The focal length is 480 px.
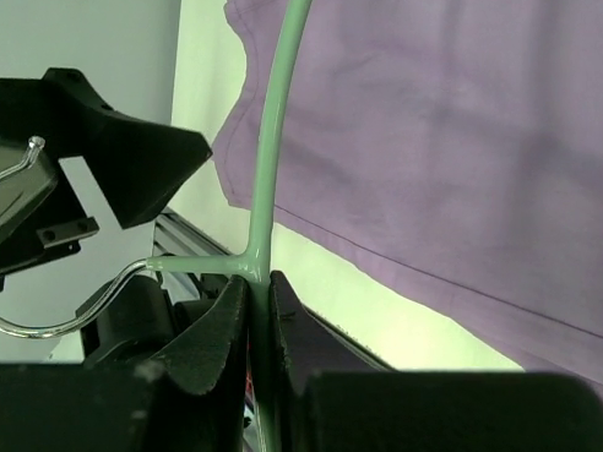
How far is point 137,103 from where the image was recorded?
0.67 m

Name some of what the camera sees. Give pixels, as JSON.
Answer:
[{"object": "hanger", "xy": [269, 180]}]

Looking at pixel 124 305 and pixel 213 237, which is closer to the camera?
pixel 124 305

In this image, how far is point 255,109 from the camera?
1.276ft

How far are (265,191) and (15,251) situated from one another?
147mm

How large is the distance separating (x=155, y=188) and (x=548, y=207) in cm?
17.6

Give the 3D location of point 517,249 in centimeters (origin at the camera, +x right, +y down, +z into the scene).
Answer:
(9.1, 1.0, 20.9)

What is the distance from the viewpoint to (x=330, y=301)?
0.36 meters

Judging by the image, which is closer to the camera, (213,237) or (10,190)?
(10,190)

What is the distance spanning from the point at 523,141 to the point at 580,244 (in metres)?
0.05

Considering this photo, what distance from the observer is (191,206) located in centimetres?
59.9

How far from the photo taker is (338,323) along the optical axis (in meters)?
0.35

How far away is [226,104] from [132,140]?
0.29m

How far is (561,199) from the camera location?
196 millimetres

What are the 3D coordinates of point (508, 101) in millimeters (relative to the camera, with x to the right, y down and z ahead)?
(89, -54, 214)

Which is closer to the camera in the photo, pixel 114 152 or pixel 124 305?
pixel 114 152

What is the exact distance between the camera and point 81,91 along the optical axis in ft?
0.83

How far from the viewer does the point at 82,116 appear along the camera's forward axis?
0.24 meters
